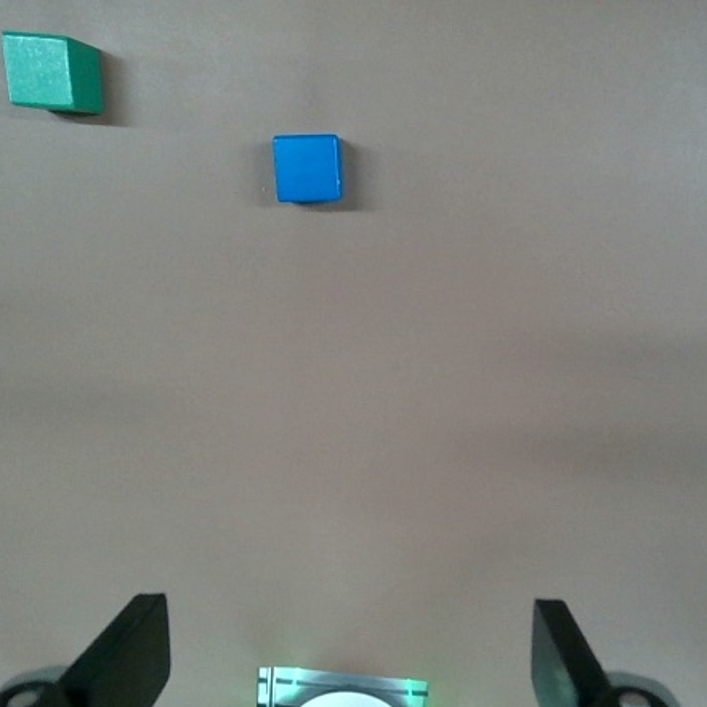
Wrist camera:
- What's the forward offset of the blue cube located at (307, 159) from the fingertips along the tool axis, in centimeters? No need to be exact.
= 34
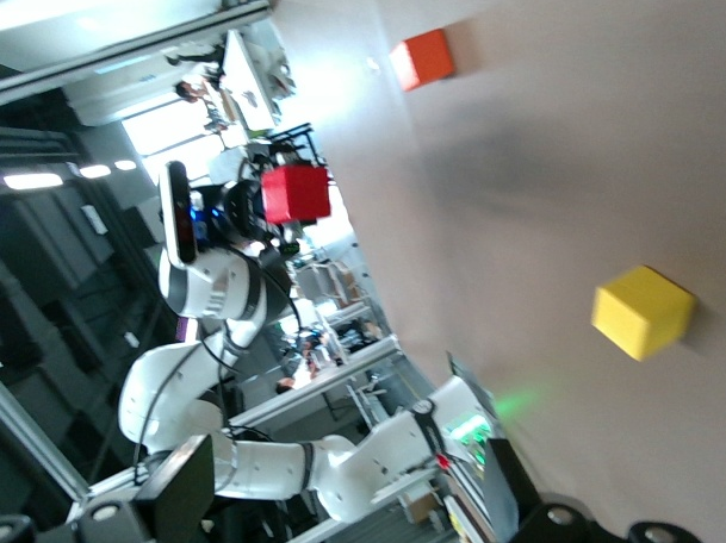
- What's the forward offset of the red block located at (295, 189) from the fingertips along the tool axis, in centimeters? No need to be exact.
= 32
